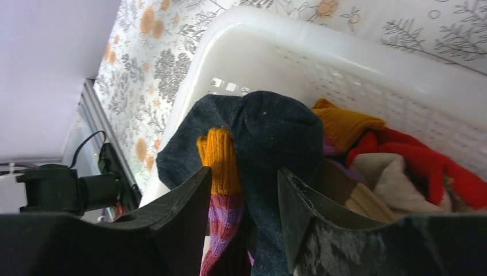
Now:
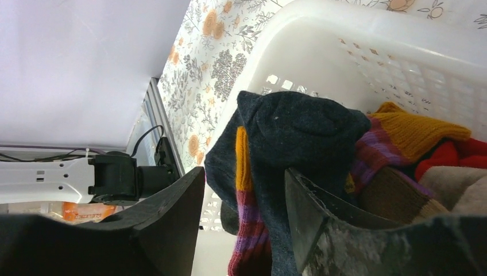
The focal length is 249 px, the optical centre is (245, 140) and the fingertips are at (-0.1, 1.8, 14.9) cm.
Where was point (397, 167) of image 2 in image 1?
[332, 157]
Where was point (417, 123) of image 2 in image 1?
[345, 117]
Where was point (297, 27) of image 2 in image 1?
[235, 33]
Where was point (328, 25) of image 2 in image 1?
[264, 33]
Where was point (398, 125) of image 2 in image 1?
[331, 120]
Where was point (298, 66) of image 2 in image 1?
[241, 69]
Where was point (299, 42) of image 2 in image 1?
[239, 47]
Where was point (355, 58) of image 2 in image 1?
[291, 62]
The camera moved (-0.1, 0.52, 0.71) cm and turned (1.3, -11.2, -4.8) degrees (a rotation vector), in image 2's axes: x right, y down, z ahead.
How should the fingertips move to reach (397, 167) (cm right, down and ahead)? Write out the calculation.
Same point in image 1: (332, 157)
Lens distortion: small
Without the rotation = (332, 157) rotated by (-1.3, 11.2, 4.8) degrees = (389, 175)
Parallax in x = 389 − 397 = -8 px, too small to triangulate
Estimated depth ≈ 14.3 cm
Right of the camera = (x − centre x) × depth ÷ focal length = (397 − 245) × 14.3 ÷ 249 = 8.7 cm
Down from the camera = (y − centre y) × depth ÷ focal length = (167 − 140) × 14.3 ÷ 249 = 1.6 cm
Offset = (right, down, depth) − fingertips = (8.7, 1.6, 14.3) − (-0.1, 1.8, 14.9) = (8.8, -0.2, -0.6) cm
Between the fingers? no
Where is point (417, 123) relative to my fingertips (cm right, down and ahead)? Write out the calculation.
Same point in image 1: (345, 117)
Lens distortion: small
Without the rotation = (345, 117) rotated by (-1.3, 11.2, 4.8) degrees = (409, 132)
Parallax in y = 132 − 123 = 9 px, too small to triangulate
Estimated depth ≈ 14.9 cm
Right of the camera = (x − centre x) × depth ÷ focal length = (417 − 245) × 14.9 ÷ 249 = 10.3 cm
Down from the camera = (y − centre y) × depth ÷ focal length = (123 − 140) × 14.9 ÷ 249 = -1.0 cm
Offset = (right, down, depth) − fingertips = (10.3, -1.0, 14.9) − (-0.1, 1.8, 14.9) = (10.4, -2.8, 0.0) cm
Between the fingers? no
